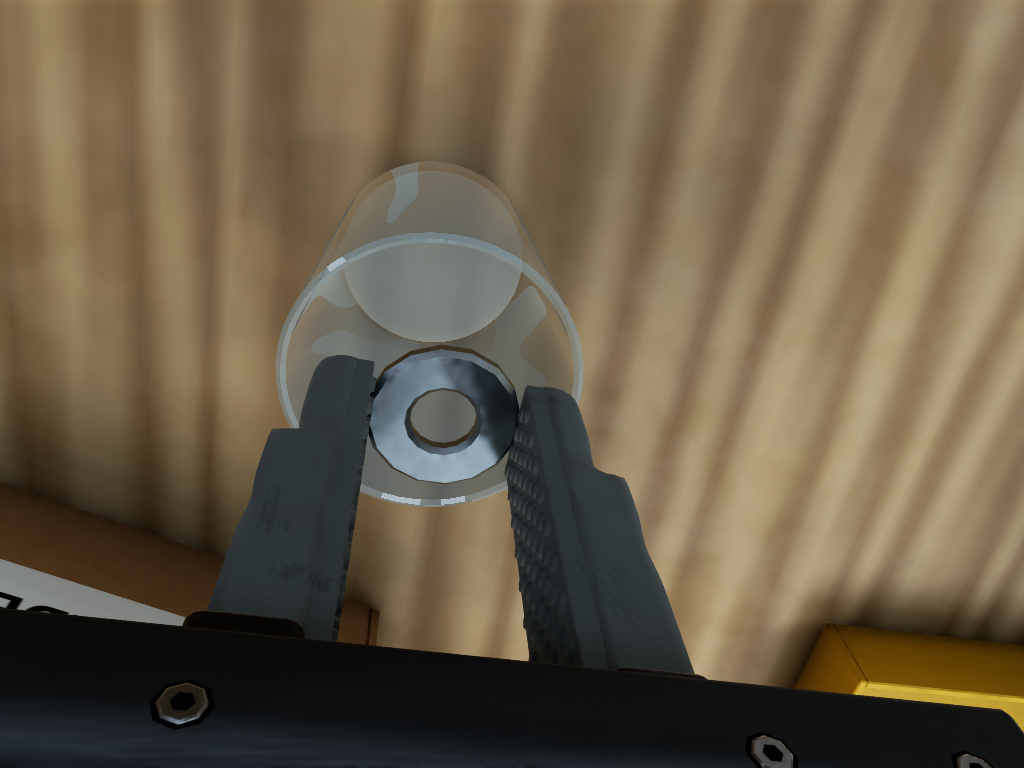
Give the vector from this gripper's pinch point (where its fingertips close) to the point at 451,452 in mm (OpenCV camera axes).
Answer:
(2, 7, 0)

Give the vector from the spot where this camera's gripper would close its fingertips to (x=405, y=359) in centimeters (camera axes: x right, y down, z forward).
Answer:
(-0.6, -1.1, -0.9)

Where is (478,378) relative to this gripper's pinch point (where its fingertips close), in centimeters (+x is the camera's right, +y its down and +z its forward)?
(0.7, -0.7, -0.7)

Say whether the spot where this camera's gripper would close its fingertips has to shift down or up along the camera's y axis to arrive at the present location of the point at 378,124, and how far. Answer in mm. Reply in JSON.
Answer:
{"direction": "up", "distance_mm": 77}

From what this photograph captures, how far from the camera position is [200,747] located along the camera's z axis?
6.3cm

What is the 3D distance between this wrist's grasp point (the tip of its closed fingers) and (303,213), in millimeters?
102

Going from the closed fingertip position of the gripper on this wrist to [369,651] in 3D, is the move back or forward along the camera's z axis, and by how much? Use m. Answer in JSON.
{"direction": "back", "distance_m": 0.089}

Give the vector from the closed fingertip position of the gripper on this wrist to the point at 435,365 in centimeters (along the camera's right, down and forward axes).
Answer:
(-0.1, -1.0, -0.9)

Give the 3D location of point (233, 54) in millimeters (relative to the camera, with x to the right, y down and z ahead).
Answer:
(-72, -85, 217)

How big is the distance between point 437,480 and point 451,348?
0.093 feet

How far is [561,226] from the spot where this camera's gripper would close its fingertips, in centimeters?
10.0

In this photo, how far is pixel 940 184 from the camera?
0.25 m

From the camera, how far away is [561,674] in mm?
78

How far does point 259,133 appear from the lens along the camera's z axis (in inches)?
8.92

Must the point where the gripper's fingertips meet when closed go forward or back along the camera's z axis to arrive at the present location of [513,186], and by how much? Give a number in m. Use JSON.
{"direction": "forward", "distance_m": 0.074}

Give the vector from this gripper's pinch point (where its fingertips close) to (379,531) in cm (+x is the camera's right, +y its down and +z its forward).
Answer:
(-3.2, 4.5, 12.5)

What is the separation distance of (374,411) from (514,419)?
27 millimetres

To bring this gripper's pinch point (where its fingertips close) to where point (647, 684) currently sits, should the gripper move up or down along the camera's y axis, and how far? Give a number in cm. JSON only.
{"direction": "down", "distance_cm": 2.2}

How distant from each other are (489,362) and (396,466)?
28 mm

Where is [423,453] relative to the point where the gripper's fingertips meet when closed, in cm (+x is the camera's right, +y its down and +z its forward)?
(-0.4, 0.7, -0.1)
